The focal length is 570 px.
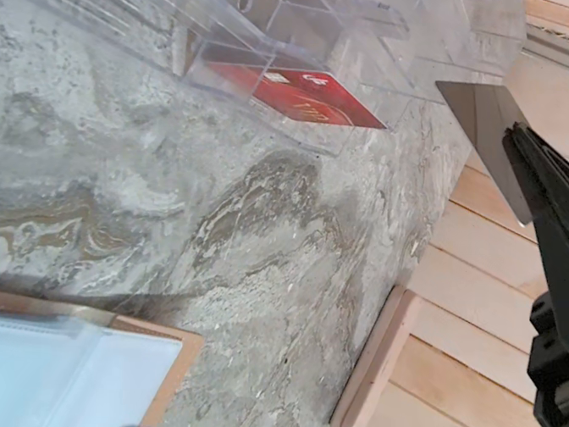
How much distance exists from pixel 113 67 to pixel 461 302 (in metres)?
0.691

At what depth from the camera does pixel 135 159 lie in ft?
0.776

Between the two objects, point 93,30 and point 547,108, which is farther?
point 547,108

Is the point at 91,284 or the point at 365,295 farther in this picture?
the point at 365,295

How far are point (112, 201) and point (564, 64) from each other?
2.418ft

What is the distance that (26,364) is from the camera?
0.225 meters

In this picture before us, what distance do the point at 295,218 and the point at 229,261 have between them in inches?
2.36

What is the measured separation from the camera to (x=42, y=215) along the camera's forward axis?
8.48 inches

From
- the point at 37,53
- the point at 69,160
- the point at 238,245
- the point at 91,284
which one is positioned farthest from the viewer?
the point at 238,245

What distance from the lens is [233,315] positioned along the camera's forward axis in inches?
14.35

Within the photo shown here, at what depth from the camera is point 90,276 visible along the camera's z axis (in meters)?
0.249

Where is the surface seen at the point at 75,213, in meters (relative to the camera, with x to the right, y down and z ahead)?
(-0.069, -0.002, 0.227)

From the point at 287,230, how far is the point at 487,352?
526 mm

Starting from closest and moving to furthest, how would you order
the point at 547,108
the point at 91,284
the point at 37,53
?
1. the point at 37,53
2. the point at 91,284
3. the point at 547,108

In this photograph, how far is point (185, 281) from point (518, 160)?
6.79 inches

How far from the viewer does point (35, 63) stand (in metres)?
0.185

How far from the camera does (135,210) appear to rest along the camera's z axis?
9.92 inches

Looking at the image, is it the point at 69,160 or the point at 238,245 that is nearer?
the point at 69,160

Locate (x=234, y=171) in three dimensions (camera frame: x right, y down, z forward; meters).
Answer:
(-0.021, -0.021, 0.295)

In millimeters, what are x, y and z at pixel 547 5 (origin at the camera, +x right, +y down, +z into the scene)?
(360, -266, 701)

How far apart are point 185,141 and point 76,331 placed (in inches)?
2.98

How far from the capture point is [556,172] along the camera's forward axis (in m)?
0.198

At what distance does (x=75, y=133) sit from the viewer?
20.9cm
